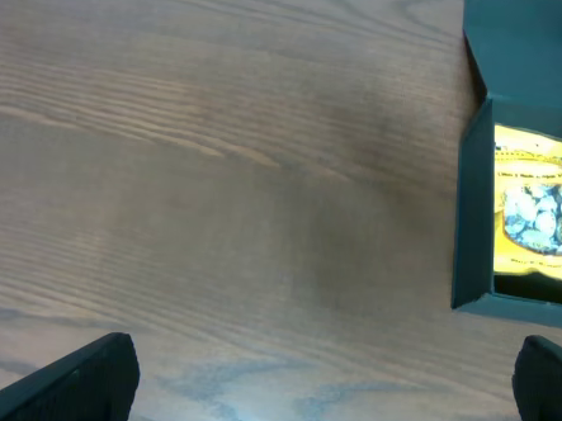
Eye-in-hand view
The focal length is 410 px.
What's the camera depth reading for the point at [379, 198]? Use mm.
408 mm
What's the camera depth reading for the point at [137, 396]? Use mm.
358 mm
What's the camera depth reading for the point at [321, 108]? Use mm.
450 mm
